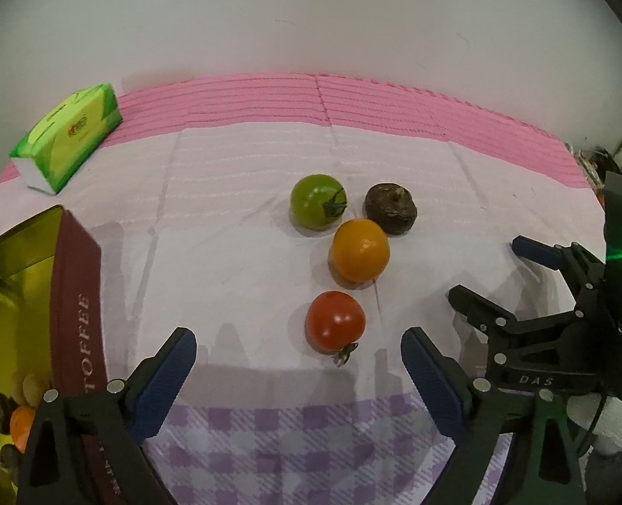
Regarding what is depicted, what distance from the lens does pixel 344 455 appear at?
0.111m

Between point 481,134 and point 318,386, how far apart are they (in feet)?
1.292

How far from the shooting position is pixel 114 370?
11.8cm

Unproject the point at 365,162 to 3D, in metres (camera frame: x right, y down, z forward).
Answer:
(0.050, -0.081, 0.228)

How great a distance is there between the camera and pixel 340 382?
13.3cm

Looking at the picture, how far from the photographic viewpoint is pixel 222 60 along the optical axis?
28.9 centimetres

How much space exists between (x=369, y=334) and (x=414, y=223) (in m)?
0.098

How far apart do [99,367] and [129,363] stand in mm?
22

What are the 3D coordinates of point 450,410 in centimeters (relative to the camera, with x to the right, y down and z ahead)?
(4.5, 5.0, 6.5)

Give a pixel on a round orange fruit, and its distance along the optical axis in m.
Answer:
(359, 249), 0.145 m

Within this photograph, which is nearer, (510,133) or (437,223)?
(437,223)

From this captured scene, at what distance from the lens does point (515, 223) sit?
21.9 centimetres

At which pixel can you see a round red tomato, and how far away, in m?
[334, 321], 0.127 m

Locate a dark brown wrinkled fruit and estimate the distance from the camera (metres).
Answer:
[390, 209], 0.175 metres

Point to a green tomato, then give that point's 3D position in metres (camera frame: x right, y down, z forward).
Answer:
(318, 200), at (0.005, -0.032, 0.160)

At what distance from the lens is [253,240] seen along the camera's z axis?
174 millimetres

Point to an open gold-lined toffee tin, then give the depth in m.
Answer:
(78, 290), 0.114 m

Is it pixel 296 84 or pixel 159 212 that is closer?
pixel 159 212

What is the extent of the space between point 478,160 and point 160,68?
45.7cm

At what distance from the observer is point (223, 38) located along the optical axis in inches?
10.23

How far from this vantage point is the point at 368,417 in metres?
0.124

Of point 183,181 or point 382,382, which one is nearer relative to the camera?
point 382,382
